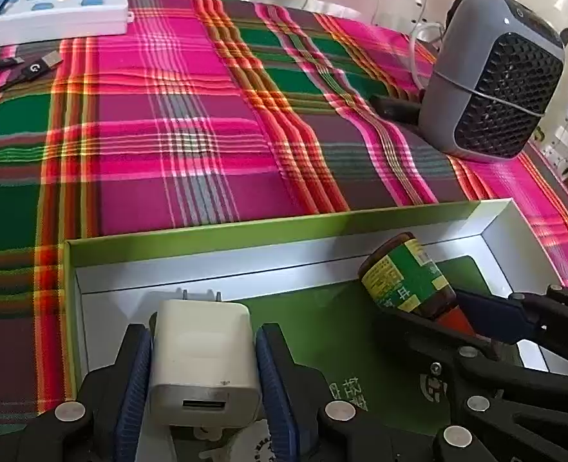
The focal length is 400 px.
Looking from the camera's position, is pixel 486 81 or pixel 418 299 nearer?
pixel 418 299

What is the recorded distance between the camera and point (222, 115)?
0.235 metres

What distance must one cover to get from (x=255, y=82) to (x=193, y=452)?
241 mm

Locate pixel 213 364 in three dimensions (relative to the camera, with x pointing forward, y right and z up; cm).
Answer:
(10.6, -1.9, -3.8)

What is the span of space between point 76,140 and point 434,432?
0.224 metres

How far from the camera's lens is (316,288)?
0.568 ft

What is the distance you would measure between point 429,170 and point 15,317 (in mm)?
262

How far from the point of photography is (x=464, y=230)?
220mm

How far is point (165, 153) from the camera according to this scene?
0.198m

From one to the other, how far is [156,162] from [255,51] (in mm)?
170

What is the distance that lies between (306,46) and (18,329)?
33.3 cm

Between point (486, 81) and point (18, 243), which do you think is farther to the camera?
point (486, 81)

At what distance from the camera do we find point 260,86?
0.891 feet

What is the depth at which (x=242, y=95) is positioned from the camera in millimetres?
257

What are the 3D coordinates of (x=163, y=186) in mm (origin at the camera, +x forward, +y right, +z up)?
(184, -57, 22)

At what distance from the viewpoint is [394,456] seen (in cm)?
6.7

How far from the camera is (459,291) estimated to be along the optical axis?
0.167 meters

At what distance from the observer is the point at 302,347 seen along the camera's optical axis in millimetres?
154

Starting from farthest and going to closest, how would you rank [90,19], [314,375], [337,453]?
[90,19] > [314,375] > [337,453]

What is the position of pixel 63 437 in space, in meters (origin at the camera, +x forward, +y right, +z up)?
(0.061, -0.041, -0.041)

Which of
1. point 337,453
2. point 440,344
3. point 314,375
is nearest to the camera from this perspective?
point 337,453

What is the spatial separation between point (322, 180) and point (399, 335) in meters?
0.105

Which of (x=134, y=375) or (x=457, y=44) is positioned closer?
(x=134, y=375)
